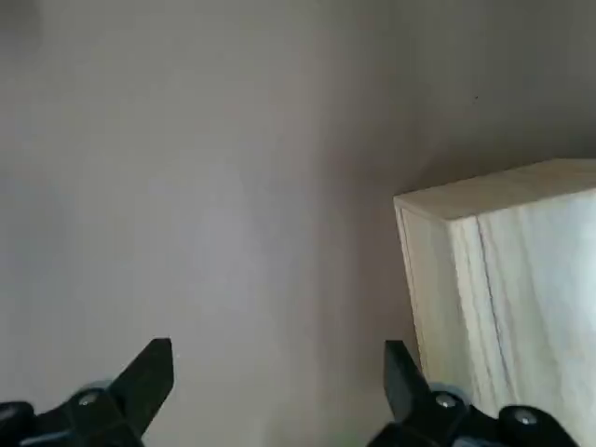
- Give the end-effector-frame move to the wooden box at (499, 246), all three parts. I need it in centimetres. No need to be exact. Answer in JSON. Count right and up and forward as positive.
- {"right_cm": 20, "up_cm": 1, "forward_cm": 20}
